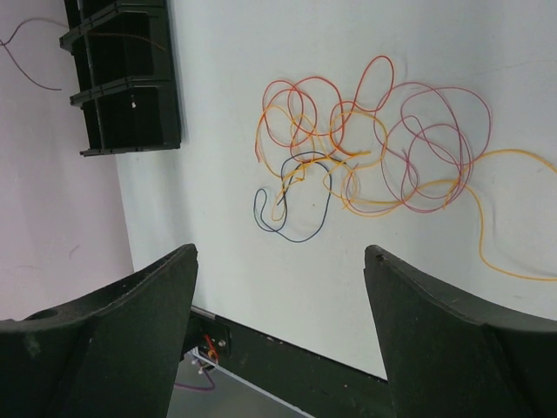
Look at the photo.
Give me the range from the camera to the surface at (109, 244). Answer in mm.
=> 889mm
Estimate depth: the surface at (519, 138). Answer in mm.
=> 329mm
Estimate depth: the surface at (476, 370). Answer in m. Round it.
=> 0.06m
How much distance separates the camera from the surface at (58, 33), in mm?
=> 755mm
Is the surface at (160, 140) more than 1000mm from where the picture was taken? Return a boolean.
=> false
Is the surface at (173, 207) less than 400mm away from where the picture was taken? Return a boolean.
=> false
